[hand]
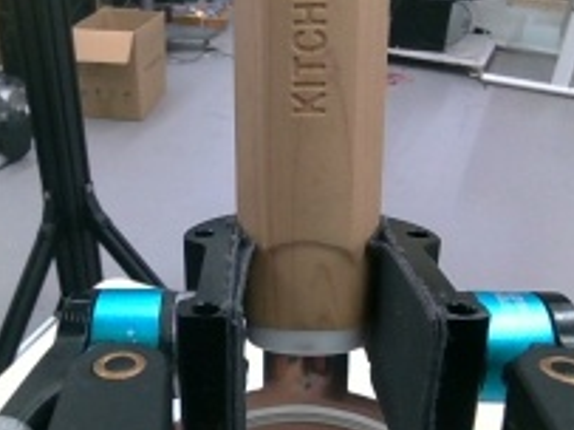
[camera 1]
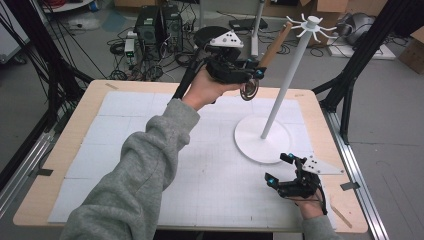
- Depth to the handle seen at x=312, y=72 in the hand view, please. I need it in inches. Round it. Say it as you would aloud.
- Four inches.
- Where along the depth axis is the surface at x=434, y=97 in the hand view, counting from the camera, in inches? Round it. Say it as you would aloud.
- One hundred seventeen inches.
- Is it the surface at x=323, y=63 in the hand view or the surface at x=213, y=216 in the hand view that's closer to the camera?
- The surface at x=323, y=63 in the hand view.
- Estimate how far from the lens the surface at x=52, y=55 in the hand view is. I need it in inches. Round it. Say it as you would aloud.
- Forty-four inches.
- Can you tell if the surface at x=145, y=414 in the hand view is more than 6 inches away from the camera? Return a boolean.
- False
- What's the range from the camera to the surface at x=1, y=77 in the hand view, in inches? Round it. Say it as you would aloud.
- Ninety-six inches.
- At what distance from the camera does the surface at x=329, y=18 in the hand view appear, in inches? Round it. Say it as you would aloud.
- Four inches.
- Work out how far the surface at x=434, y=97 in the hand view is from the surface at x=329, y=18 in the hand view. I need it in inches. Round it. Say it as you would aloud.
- One hundred eighteen inches.
